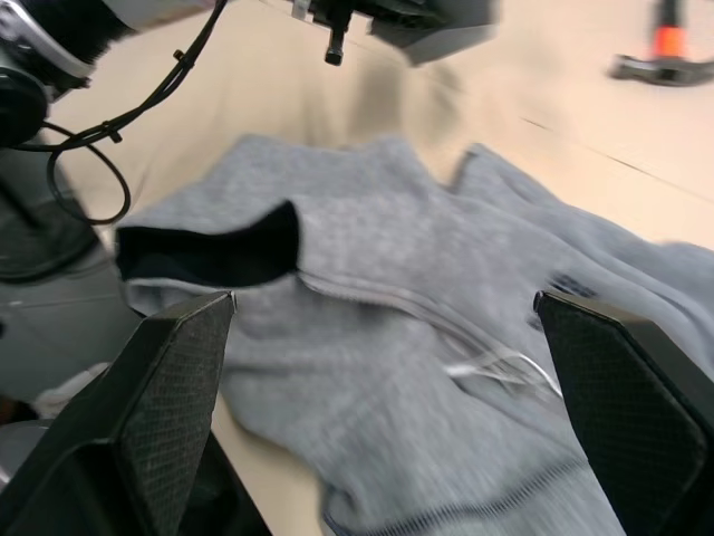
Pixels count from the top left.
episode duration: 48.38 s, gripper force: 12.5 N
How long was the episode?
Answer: 48.38 s
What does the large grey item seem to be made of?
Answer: It seems to be made of soft, heathered fabric.
Is the spot located at x=380, y=302 nearer than 300 millimeters to the camera or not? Return a boolean.
Answer: true
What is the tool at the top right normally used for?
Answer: It looks like a hammer, which is normally used for driving in nails.
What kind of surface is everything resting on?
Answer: It is a smooth, pale tan or beige surface, like a tabletop.
I need to know which of pixel x=254, y=335 and pixel x=627, y=419 is farther from the camera.
Answer: pixel x=254, y=335
